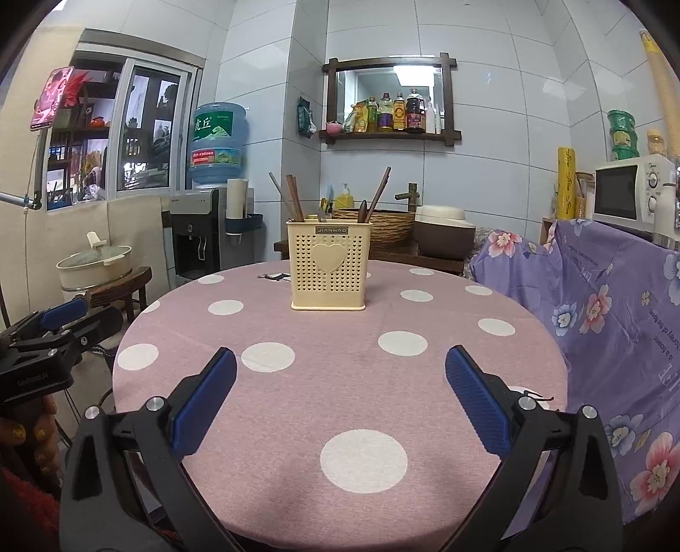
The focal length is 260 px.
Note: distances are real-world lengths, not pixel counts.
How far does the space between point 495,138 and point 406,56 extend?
2.201ft

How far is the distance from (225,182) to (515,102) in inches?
61.16

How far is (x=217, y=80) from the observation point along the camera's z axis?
108.7cm

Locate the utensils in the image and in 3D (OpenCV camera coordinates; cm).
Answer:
[293,198], at (-8.5, -13.8, 45.7)

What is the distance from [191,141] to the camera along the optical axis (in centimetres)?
94.4

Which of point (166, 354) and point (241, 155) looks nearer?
point (166, 354)

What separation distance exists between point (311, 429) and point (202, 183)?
3.790 ft

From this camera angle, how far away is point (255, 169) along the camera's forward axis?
1.14 metres

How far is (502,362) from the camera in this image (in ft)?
0.96

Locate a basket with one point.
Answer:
(383,229)

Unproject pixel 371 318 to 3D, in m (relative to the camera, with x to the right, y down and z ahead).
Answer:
(0.052, 0.075, 0.434)

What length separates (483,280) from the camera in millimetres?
808

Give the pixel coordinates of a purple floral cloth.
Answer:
(603, 306)

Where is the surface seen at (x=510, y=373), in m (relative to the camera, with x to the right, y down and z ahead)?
(0.218, 0.129, 0.268)

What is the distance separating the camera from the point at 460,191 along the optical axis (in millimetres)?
1211

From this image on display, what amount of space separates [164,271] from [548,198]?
6.585ft

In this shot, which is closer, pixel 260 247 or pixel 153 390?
pixel 153 390

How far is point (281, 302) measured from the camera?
0.49m

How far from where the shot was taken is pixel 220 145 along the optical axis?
3.120 feet

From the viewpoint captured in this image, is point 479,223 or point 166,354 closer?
point 166,354
